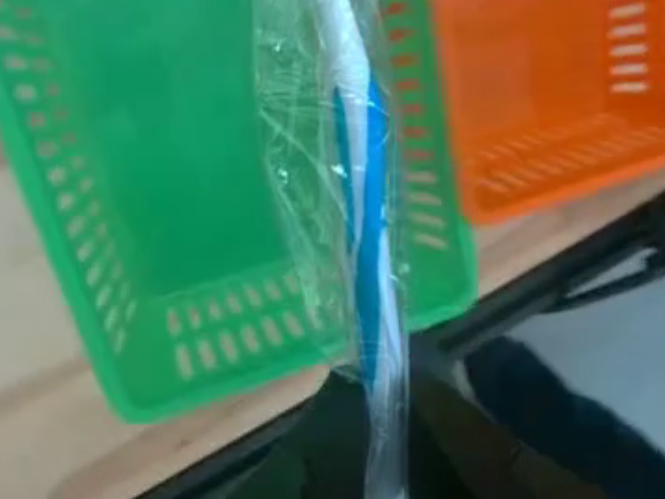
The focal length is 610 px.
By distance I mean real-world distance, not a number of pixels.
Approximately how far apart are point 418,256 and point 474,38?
90 millimetres

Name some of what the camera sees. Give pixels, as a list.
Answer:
- clear-wrapped white-and-blue stick [349, 170]

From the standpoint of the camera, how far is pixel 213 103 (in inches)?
8.02

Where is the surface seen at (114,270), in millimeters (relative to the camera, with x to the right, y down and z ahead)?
(-69, 7, 190)

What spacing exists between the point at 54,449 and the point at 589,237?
236 millimetres

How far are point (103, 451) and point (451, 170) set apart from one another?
16.3 cm

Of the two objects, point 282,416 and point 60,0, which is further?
point 282,416

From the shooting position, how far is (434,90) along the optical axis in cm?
17.5

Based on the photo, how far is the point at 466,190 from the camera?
0.179 m

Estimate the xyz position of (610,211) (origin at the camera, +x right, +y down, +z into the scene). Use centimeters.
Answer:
(12.3, -1.7, 26.9)

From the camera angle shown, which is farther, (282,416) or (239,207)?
(282,416)

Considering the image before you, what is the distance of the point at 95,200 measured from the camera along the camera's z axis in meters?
0.196

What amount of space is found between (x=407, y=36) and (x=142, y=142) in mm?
90

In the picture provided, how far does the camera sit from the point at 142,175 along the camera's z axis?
20.1 cm

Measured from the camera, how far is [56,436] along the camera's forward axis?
216 millimetres

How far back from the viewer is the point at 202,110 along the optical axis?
203 mm

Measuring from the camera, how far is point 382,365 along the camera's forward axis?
0.307ft
